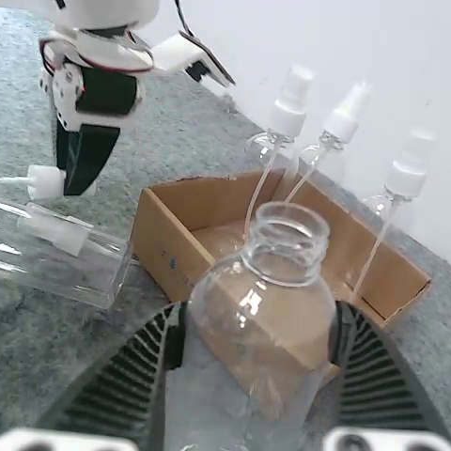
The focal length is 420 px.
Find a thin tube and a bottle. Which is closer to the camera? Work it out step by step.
Thin tube: pixel (278, 141), depth ≈ 28.1 cm
Bottle: pixel (261, 309), depth ≈ 11.8 cm
Depths: 11.8 < 28.1
Closer to the camera: bottle
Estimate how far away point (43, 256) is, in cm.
26.9
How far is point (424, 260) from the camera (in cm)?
45.0
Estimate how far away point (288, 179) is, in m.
0.30
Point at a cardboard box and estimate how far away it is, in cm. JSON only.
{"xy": [203, 218], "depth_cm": 33.8}
